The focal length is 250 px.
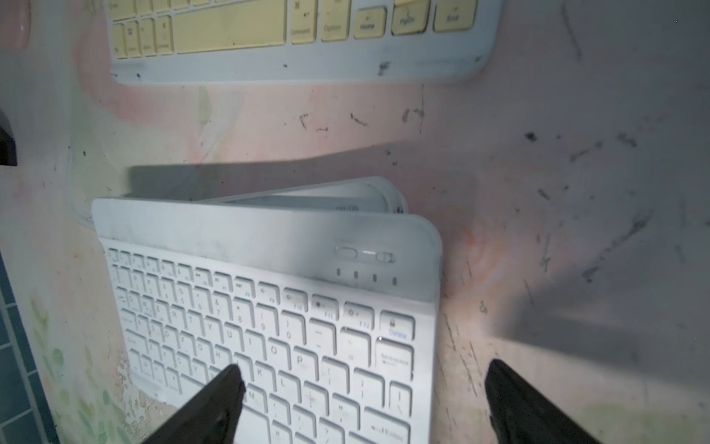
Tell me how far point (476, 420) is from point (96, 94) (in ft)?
1.121

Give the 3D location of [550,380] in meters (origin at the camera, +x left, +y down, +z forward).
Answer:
(-0.080, 0.058, 0.103)

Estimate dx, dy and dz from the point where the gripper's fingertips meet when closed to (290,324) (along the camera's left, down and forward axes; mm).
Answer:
(36, -5, 34)

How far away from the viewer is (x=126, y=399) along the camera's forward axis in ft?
0.966

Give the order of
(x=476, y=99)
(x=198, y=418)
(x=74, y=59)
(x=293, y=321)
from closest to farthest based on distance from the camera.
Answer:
(x=198, y=418) < (x=476, y=99) < (x=293, y=321) < (x=74, y=59)

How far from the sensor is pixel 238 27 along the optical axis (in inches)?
5.18

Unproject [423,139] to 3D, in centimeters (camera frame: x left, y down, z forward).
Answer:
(-2.8, -3.6, 10.7)

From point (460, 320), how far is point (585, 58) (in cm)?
10.1

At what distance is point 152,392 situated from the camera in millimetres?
210

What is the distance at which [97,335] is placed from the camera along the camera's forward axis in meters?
0.296

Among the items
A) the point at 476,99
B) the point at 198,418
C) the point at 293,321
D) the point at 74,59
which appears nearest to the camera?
the point at 198,418

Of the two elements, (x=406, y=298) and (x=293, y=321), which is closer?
(x=406, y=298)

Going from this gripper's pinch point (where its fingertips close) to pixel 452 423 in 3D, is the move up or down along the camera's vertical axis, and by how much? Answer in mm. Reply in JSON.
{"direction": "down", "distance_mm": 40}

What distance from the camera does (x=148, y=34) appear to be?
16.0 centimetres

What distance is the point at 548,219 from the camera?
94 millimetres

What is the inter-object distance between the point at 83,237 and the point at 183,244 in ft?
0.707

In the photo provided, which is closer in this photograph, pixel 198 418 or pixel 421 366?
pixel 198 418

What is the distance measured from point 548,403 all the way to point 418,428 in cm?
6.0

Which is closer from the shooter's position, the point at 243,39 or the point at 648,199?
the point at 648,199

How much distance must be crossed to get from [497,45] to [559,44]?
0.019 meters

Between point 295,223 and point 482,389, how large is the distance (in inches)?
4.41

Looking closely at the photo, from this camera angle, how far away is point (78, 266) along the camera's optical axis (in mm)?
283

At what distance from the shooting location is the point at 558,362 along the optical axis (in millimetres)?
101

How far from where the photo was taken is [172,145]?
0.576 ft

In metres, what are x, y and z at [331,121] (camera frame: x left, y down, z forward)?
(0.013, -0.049, 0.122)

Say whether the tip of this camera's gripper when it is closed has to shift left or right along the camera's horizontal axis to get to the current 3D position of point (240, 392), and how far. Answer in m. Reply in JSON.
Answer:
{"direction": "left", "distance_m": 0.045}

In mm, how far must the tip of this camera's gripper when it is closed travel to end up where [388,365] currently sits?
19
